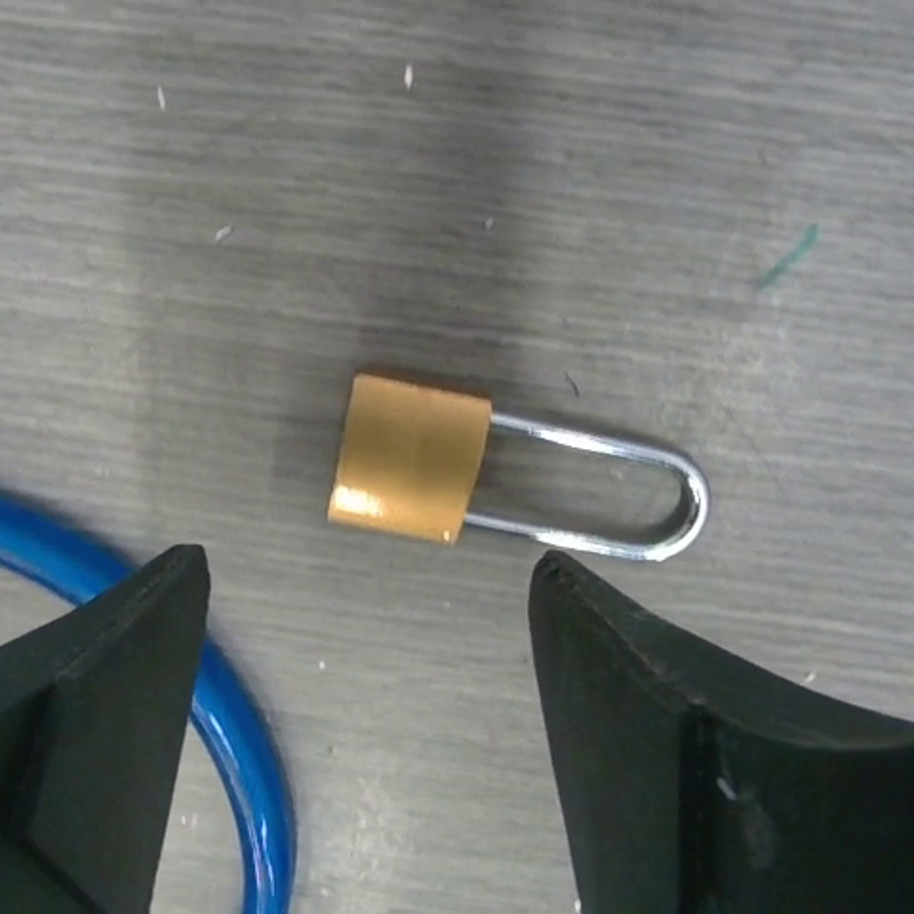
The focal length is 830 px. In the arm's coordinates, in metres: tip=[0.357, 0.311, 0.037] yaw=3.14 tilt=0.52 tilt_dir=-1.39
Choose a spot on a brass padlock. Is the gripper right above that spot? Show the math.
Brass padlock: pixel (410, 457)
Spot straight below the gripper: (368, 541)
Offset right in the image ≈ 0.008 m
Offset up in the image ≈ 0.018 m
Image right, in the arm's axes = (cos(yaw), sin(yaw)) = (cos(3.14), sin(3.14)) = (-1.000, 0.002)
Image up, in the arm's axes = (-sin(yaw), cos(yaw)) = (-0.002, -1.000)
Move = offset right × image right + offset up × image up = 0.008 × (-1.000, 0.002) + 0.018 × (-0.002, -1.000) = (-0.008, -0.018) m
Target = tip + move = (0.357, 0.311) + (-0.008, -0.018) = (0.349, 0.293) m
Distance to move = √((-0.008)² + (-0.018)²) = 0.01970 m
Lined up (within 0.02 m)? 0.01970 < 0.02, so yes
